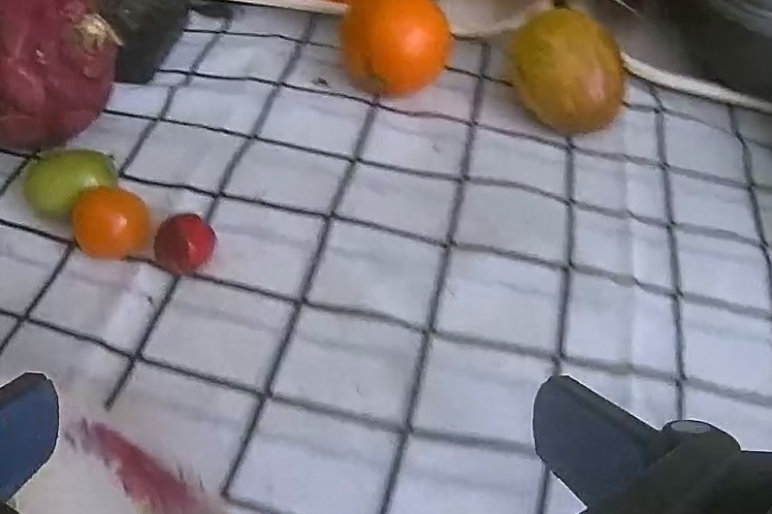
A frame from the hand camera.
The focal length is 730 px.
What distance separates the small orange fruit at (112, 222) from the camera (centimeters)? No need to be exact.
26 cm

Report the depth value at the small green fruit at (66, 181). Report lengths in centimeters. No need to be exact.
28 cm

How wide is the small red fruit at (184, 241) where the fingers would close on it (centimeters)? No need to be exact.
2 cm

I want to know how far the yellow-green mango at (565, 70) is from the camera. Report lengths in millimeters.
298 mm

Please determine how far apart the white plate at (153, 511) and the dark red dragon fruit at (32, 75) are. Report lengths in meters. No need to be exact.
0.18 m

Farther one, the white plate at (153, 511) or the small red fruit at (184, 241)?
The small red fruit

